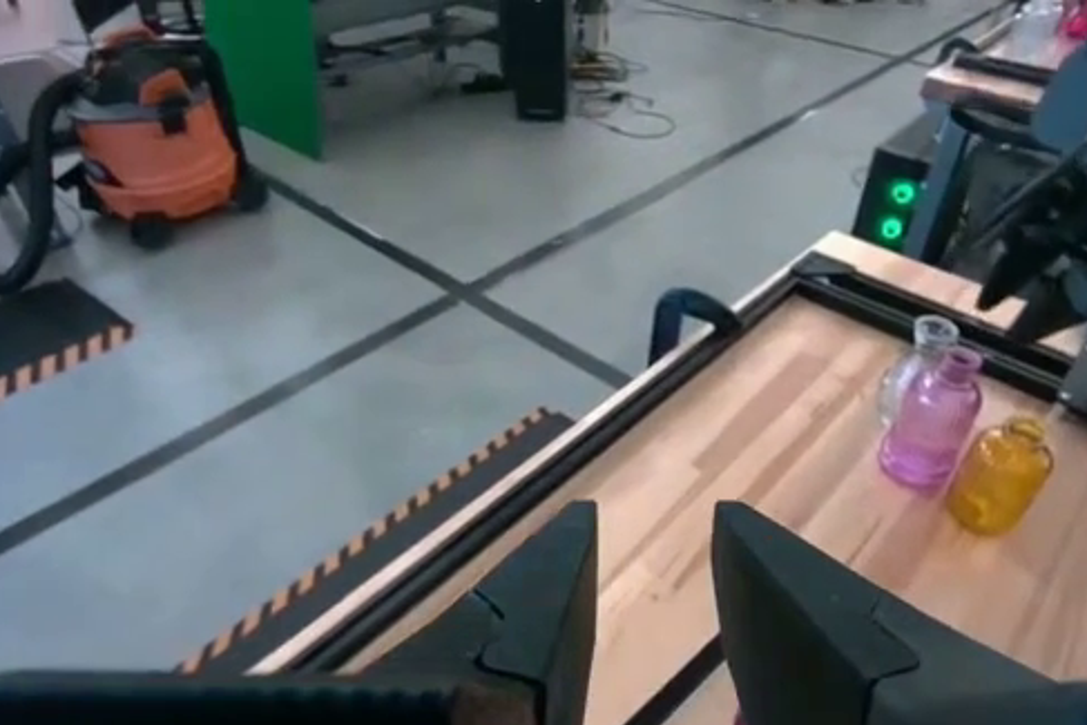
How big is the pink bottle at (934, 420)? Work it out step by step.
Actual size ≈ 13.2 cm
Endpoints: (904, 484), (968, 349)
Apparent size = √((968 − 904)² + (484 − 349)²) = 149 px
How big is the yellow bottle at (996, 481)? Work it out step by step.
Actual size ≈ 10.5 cm
Endpoints: (966, 529), (1035, 422)
Apparent size = √((1035 − 966)² + (529 − 422)²) = 127 px
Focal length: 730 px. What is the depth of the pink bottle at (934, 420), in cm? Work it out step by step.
Depth = focal length × actual size / apparent size = 730 × 13.2 / 149 = 64.7 cm
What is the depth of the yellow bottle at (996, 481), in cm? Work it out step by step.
Depth = focal length × actual size / apparent size = 730 × 10.5 / 127 = 60.4 cm
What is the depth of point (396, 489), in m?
1.768
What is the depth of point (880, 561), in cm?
59.0
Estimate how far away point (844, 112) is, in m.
3.905
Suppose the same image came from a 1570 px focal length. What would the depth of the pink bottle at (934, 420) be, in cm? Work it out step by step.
Depth = focal length × actual size / apparent size = 1570 × 13.2 / 149 = 139.1 cm
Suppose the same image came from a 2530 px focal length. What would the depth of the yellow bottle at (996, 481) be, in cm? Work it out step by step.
Depth = focal length × actual size / apparent size = 2530 × 10.5 / 127 = 209.2 cm
